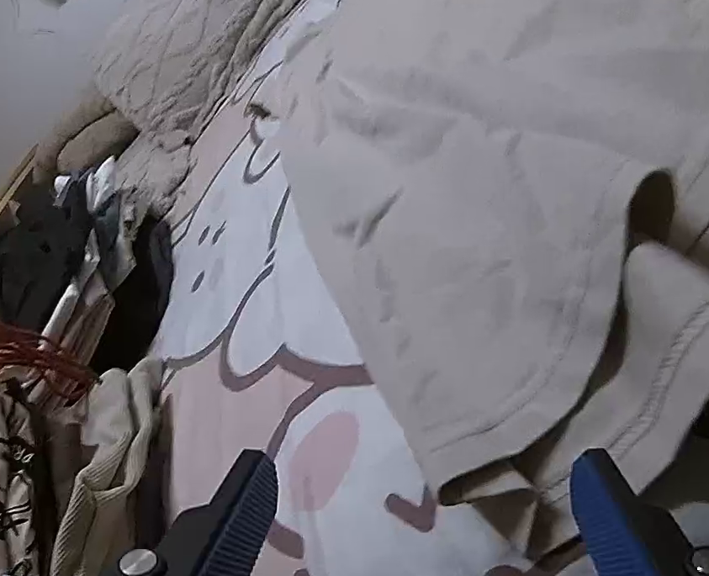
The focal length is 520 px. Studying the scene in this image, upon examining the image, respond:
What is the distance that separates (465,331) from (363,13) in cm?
44.1

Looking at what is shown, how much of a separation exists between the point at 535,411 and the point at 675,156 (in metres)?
0.098

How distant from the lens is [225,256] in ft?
1.515

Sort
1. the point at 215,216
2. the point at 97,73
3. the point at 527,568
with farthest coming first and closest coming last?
the point at 97,73, the point at 215,216, the point at 527,568

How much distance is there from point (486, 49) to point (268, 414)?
0.243m

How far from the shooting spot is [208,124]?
870 millimetres

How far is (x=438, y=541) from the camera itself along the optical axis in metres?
0.152

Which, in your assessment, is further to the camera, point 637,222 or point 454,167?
point 454,167

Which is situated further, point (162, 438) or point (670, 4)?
point (162, 438)

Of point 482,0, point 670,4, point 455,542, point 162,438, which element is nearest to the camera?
point 455,542

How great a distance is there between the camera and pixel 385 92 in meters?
0.351

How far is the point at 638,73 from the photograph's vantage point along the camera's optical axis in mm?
174

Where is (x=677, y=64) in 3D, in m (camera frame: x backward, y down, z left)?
(-0.159, -0.091, -0.123)

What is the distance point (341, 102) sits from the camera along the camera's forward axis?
0.409 metres

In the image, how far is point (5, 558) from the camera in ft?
0.757

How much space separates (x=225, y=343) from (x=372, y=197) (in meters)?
0.158

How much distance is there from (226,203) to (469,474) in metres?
0.461

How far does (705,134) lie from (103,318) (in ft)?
1.742

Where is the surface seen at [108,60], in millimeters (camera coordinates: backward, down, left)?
(-905, -469, 517)

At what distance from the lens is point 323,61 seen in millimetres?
509

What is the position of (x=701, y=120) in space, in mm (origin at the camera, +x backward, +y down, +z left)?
(-142, -61, -117)

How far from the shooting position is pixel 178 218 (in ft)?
2.262

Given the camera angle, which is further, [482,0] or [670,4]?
[482,0]
